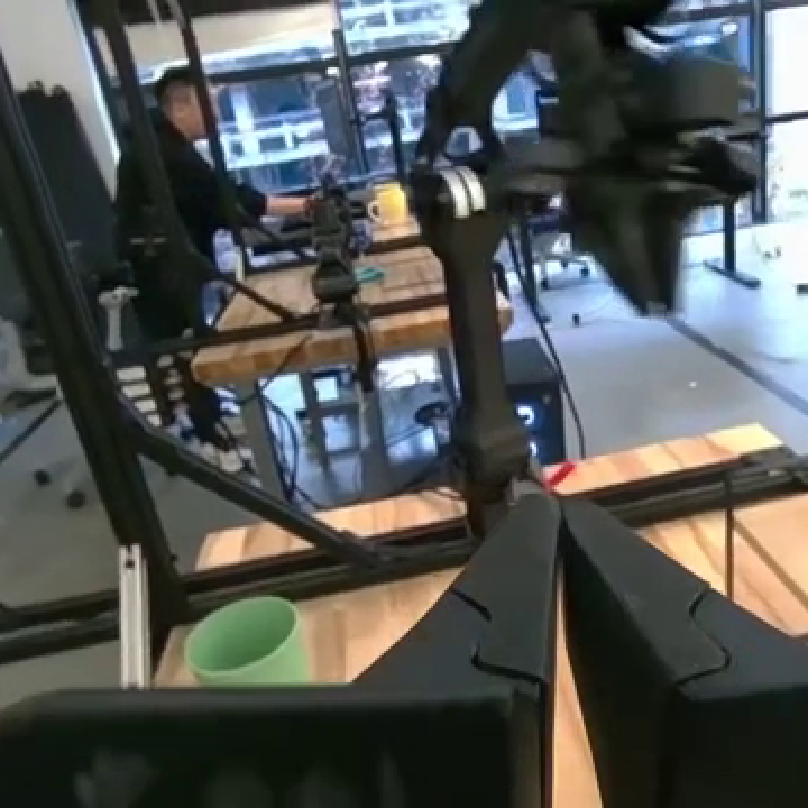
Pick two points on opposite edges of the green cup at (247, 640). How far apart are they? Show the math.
Physical span ≈ 9.3 cm
Endpoints: (187, 640), (304, 640)
Span in the image = 304 - 187 = 117 px
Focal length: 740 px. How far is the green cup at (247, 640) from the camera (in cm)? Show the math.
Distance from the camera = focal length · physical span / span in the image = 740 · 9.3 / 117 = 58.8 cm
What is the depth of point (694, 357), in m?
3.623
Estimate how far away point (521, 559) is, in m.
0.083
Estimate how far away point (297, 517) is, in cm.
76.3
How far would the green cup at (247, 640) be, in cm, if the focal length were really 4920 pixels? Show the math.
Distance from the camera = focal length · physical span / span in the image = 4920 · 9.3 / 117 = 391.1 cm
